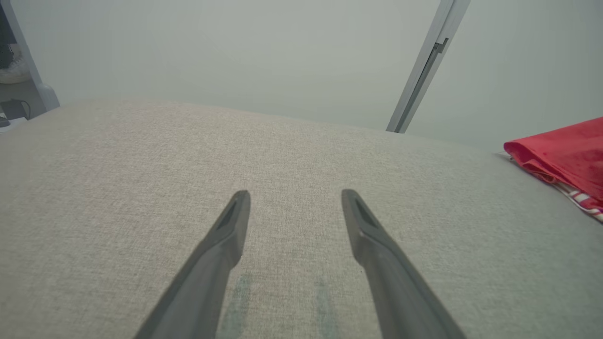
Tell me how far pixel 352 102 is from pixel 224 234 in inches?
23.58

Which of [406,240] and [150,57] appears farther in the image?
[150,57]

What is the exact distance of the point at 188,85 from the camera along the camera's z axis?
56.7 cm

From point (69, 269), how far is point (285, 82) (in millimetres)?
542

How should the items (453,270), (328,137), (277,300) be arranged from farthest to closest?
(328,137) → (453,270) → (277,300)

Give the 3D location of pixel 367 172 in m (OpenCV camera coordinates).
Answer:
(0.071, -0.009, 0.248)

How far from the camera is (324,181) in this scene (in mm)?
222

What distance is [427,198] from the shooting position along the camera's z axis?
22.4cm

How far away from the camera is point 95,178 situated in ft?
0.60

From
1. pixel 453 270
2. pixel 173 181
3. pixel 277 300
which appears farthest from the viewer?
pixel 173 181

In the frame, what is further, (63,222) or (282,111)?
(282,111)

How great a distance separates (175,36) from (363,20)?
416 millimetres

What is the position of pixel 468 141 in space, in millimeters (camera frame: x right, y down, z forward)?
(516, -120, 696)

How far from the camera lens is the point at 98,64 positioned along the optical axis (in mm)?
525

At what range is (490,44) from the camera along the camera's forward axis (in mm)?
535

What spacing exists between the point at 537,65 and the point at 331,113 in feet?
1.78

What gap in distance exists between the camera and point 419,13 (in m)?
0.49

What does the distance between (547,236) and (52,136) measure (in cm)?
50.3

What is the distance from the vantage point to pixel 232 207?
0.09 meters

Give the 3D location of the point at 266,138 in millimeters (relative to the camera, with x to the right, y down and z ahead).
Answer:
(-42, -51, 279)

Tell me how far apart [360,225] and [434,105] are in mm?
683

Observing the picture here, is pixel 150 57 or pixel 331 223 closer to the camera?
pixel 331 223

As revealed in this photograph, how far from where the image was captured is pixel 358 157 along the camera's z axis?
0.27 meters
